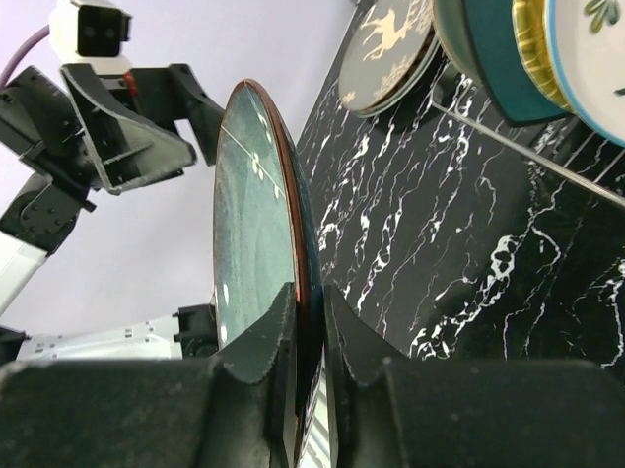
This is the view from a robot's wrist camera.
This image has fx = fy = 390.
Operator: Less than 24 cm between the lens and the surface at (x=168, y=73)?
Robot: no
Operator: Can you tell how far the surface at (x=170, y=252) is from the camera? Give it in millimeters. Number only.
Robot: 834
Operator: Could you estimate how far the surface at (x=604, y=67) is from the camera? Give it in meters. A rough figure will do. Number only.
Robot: 0.22
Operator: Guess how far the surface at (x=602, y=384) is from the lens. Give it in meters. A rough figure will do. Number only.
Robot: 0.03
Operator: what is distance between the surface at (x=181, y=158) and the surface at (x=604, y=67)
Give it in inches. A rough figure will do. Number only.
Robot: 11
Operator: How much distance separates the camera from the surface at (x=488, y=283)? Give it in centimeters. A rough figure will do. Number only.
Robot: 37
